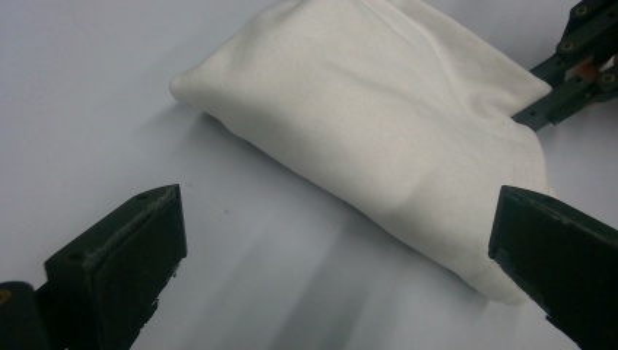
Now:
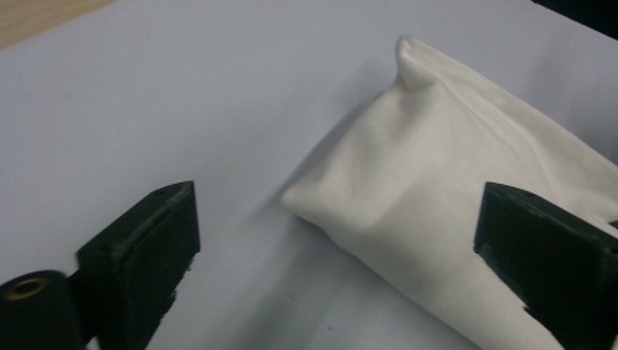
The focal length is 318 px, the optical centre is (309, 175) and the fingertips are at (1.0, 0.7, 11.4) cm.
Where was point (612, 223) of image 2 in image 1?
[513, 117]
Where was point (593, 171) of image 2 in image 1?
[488, 64]
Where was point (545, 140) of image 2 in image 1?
[443, 37]
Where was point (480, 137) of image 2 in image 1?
[373, 28]
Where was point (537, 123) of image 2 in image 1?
[433, 20]
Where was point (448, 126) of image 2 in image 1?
[337, 13]
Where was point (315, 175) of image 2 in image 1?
[200, 60]
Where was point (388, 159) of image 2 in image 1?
[270, 37]
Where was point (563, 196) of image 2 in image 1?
[463, 91]
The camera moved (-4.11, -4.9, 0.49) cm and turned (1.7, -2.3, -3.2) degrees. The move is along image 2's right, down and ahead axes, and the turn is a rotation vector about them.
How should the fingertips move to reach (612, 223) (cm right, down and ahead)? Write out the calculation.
Same point in image 1: (513, 117)
Lens distortion: small
With the camera's turn undone = (513, 117) rotated by (-1.7, 2.3, 3.2) degrees = (533, 137)
Shift in y = 137 - 223 = -86 px
Pixels from centre = 137 - 175 = -38 px
Depth = (focal length × move down - pixels from centre × move ahead) / shift = (318 × (-4.9) - (-38) × 0.49) / (-86) = (-1558.2 - (-18.62)) / (-86) = -1539.58 / (-86) = 17.9 cm
Right of the camera ≈ 17.3 cm
Down from the camera ≈ 2.8 cm
From the fingertips = (right, down, depth) - fingertips = (17.3, 2.8, 17.9) - (1.0, 0.7, 11.4) = (16.3, 2.1, 6.5) cm
Between the fingers? no
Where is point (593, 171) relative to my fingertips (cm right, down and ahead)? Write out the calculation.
Same point in image 1: (488, 64)
Lens distortion: small
With the camera's turn undone = (488, 64) rotated by (-1.7, 2.3, 3.2) degrees = (509, 83)
Shift in y = 83 - 171 = -88 px
Pixels from centre = 83 - 175 = -92 px
Depth = (focal length × move down - pixels from centre × move ahead) / shift = (318 × (-4.9) - (-92) × 0.49) / (-88) = (-1558.2 - (-45.08)) / (-88) = -1513.12 / (-88) = 17.2 cm
Right of the camera ≈ 15.6 cm
Down from the camera ≈ -0.2 cm
From the fingertips = (right, down, depth) - fingertips = (15.6, -0.2, 17.2) - (1.0, 0.7, 11.4) = (14.6, -0.9, 5.8) cm
Between the fingers? no
